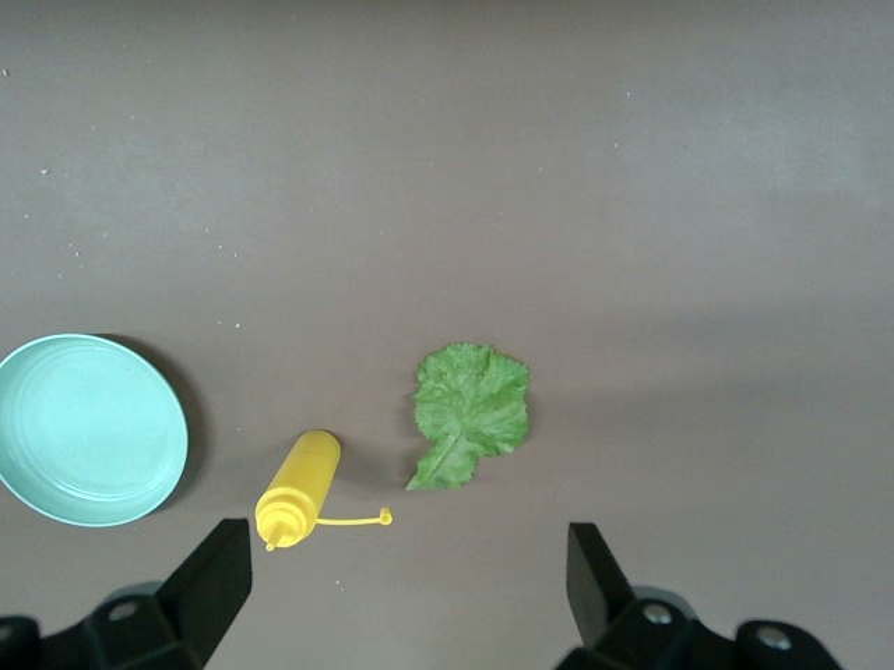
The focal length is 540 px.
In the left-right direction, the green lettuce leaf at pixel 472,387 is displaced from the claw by 4 cm right.
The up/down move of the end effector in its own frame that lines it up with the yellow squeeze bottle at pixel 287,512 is 10 cm down.
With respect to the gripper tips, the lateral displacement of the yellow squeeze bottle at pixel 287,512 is 11 cm left.
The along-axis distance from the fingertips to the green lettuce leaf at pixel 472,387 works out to 37 cm.
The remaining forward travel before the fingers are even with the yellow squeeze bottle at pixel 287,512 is 23 cm.
